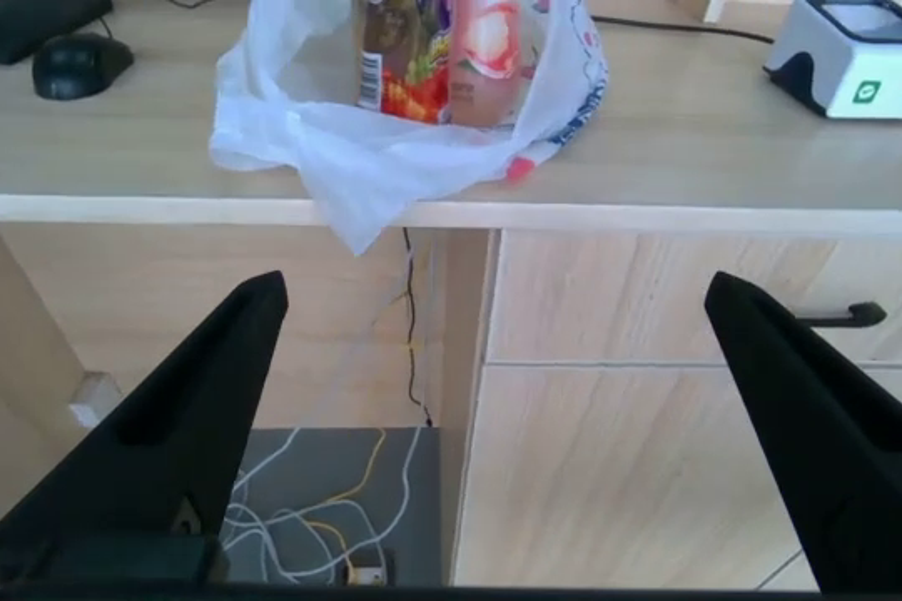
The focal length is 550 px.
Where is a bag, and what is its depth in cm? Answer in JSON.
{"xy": [361, 151], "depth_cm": 28.1}
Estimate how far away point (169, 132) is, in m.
0.373
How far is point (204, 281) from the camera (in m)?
0.930
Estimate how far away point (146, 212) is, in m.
0.318
